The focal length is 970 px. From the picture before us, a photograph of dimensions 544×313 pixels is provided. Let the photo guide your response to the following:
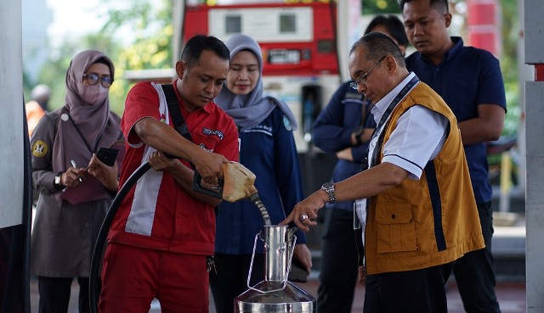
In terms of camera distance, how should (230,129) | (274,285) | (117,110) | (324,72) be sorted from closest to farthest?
(274,285) → (230,129) → (324,72) → (117,110)

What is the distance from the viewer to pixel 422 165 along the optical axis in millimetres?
3938

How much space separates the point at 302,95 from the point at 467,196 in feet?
20.0

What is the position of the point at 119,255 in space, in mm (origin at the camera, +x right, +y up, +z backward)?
(-657, -429, -4191)

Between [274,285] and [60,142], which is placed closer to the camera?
[274,285]

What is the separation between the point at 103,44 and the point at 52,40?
4656 millimetres

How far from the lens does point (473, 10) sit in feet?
53.5

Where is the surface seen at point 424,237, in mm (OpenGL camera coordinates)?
(634, -339, -4039)

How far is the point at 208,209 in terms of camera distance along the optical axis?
431cm

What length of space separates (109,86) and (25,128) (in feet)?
6.30

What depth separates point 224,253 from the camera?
524 cm

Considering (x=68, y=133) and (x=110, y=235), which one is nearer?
(x=110, y=235)

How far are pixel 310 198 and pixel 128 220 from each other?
819 mm

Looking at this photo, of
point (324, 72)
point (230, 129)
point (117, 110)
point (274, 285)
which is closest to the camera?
point (274, 285)

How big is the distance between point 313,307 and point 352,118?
2.32 m

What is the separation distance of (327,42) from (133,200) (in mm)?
6447

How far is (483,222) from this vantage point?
207 inches

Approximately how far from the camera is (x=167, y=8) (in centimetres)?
2711

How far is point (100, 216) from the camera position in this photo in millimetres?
5629

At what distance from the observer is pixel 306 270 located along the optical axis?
5316 millimetres

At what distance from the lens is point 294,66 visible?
10453mm

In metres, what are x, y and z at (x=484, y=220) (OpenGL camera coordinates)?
(1.15, -0.35, -5.27)

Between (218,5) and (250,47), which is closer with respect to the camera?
(250,47)
